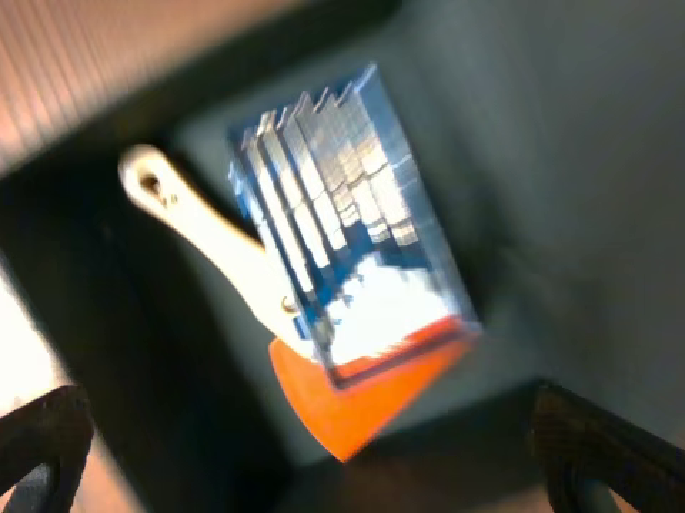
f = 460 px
What's the straight distance from the surface at [638, 52] over to the surface at [13, 205] (meters)? -> 0.278 m
what's the real distance the surface at [251, 428] to the surface at [278, 384]
Give it in meters. -> 0.031 m
Distance of the surface at [428, 205] from camera < 0.16 m? -> No
